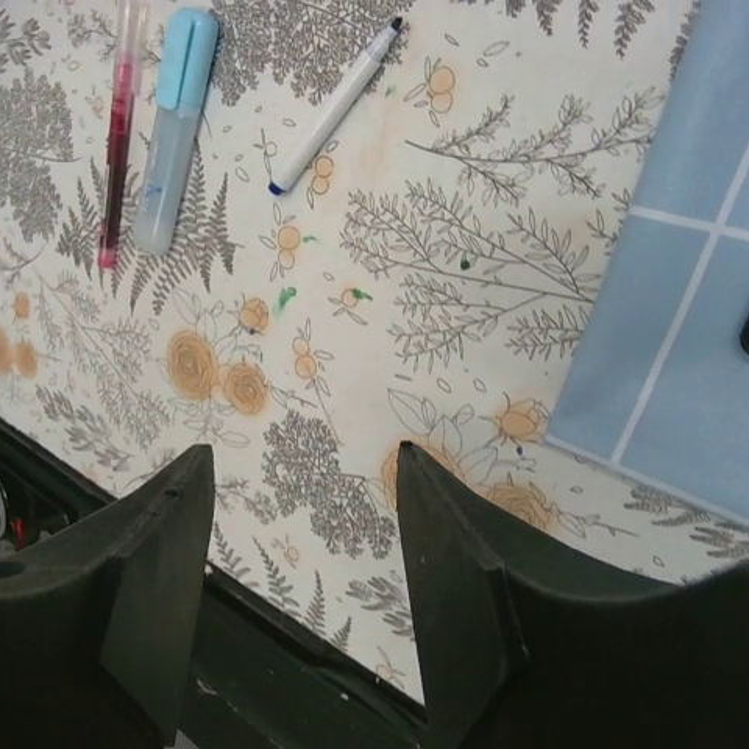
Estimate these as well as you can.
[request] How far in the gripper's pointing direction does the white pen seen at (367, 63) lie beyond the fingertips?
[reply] 16.9 cm
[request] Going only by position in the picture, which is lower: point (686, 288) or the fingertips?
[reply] the fingertips
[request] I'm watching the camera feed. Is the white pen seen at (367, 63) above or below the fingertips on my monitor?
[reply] above
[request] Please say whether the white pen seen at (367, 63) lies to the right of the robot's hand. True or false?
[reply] true
